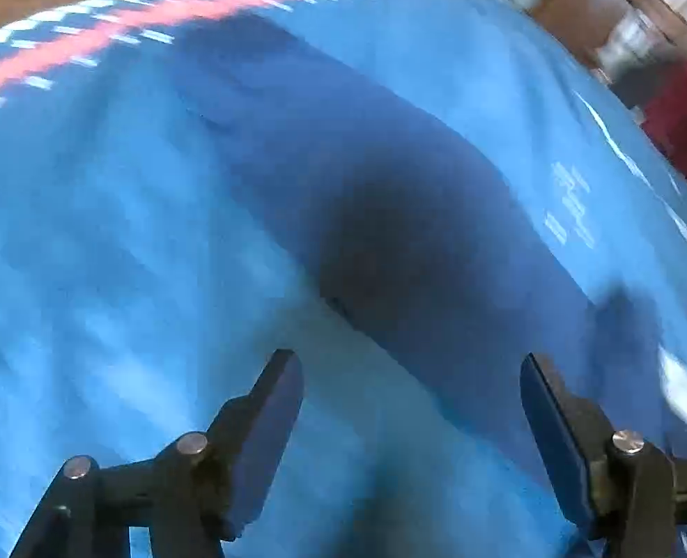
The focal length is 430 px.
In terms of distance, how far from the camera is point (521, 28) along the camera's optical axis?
2.269 ft

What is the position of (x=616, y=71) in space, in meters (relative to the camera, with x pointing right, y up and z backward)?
(1.000, 0.782, -1.234)

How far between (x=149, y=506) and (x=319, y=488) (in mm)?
99

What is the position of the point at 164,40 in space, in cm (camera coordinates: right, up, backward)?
(-12.6, 15.4, -23.8)

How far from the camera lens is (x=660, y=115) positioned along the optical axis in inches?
43.41

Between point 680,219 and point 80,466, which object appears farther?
point 680,219

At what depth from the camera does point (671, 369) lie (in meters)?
0.35

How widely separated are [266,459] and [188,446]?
0.02 meters

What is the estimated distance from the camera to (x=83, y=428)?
0.391 ft

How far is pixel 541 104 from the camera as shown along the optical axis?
463 millimetres

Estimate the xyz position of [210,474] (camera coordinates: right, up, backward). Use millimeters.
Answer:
(-26, -36, -72)

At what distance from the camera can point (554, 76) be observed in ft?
2.02

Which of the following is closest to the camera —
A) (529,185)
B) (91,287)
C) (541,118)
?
(91,287)

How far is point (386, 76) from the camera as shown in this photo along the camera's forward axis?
1.050 feet

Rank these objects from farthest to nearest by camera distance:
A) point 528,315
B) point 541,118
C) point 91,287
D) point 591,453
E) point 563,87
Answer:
1. point 563,87
2. point 541,118
3. point 528,315
4. point 91,287
5. point 591,453

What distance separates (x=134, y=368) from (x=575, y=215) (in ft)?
1.27

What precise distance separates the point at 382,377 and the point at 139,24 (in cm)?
27.9

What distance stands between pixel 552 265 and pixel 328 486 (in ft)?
0.79

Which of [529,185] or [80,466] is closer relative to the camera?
[80,466]

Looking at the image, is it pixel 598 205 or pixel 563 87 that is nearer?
pixel 598 205

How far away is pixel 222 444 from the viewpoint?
7.7 centimetres

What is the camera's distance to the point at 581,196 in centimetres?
39.8

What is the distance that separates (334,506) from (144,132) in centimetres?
19.0
